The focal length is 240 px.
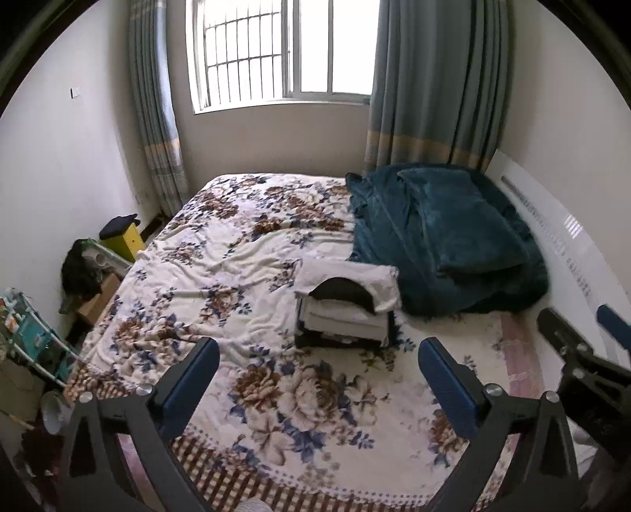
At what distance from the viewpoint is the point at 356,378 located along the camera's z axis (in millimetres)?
626

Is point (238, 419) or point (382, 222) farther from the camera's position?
point (382, 222)

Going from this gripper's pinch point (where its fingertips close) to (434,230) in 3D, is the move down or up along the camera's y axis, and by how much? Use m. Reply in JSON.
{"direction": "up", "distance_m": 0.162}

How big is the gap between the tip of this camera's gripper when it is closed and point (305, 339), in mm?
572

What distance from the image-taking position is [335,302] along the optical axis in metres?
0.62

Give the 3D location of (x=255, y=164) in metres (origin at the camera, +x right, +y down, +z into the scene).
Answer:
(-0.479, -0.794, 1.723)

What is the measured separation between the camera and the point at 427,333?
722 millimetres

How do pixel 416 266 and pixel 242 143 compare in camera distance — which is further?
pixel 242 143

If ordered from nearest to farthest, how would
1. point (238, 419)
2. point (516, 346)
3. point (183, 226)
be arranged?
point (238, 419), point (516, 346), point (183, 226)

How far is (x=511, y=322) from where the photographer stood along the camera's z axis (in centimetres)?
72.0

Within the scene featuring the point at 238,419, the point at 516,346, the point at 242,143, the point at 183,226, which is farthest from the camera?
the point at 242,143

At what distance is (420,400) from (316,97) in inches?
71.12

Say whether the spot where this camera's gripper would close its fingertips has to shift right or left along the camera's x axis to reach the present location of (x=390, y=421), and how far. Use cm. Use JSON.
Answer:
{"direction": "right", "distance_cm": 19.6}

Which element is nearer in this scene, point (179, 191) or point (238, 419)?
point (238, 419)

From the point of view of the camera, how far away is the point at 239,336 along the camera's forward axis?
69.7cm

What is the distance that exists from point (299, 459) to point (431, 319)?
2.001 ft

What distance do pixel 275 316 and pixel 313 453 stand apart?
1.455 ft

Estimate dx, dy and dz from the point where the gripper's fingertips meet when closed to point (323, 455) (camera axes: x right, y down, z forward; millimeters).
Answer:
(15, 435, 330)

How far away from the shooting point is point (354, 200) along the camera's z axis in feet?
3.92

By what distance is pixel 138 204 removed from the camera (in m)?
1.66

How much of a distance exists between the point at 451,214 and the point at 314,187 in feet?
2.67

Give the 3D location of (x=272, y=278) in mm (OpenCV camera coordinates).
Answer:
(-166, 45, 882)

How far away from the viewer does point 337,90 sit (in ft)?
4.46

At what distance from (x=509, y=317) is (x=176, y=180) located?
238.3cm

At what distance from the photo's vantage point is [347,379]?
625 millimetres

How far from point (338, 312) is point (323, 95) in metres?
1.53

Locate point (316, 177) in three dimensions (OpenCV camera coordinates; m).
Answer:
(-0.005, -0.558, 1.455)
